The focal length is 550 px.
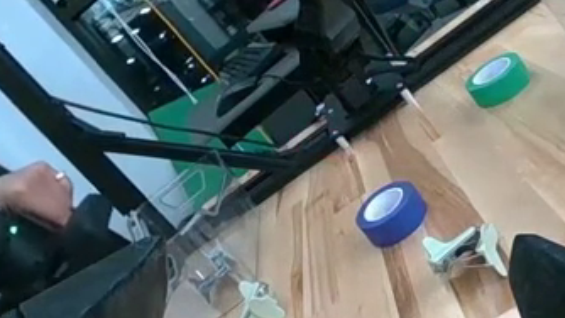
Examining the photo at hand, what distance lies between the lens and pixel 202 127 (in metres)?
1.255

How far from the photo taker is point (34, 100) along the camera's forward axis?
2.447ft

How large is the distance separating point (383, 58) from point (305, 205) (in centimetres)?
26.7

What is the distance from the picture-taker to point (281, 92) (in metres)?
1.204

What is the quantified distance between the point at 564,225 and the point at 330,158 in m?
0.428

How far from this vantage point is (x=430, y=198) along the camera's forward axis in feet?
1.639

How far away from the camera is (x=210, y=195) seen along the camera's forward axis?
2.727 feet

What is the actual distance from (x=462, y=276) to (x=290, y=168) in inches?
16.86

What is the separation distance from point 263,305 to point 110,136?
1.248 ft

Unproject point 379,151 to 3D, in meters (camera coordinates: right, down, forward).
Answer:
(0.118, -0.009, 0.666)

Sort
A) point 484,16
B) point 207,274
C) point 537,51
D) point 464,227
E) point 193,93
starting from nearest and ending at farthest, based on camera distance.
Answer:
point 464,227 < point 537,51 < point 207,274 < point 484,16 < point 193,93

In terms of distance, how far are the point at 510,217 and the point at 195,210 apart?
52.5cm

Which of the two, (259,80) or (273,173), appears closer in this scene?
(273,173)

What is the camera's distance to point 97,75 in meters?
3.606

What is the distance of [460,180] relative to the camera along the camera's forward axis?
48.7 cm

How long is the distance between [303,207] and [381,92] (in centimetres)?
19.8

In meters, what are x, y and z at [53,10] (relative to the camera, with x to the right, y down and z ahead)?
(-1.461, -0.946, 3.554)

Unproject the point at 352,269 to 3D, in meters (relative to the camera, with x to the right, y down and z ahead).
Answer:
(0.064, 0.100, 0.495)

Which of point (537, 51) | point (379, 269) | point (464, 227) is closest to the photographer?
point (464, 227)

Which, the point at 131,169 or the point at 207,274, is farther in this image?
the point at 131,169

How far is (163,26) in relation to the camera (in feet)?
11.877

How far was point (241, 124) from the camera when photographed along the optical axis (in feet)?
3.967
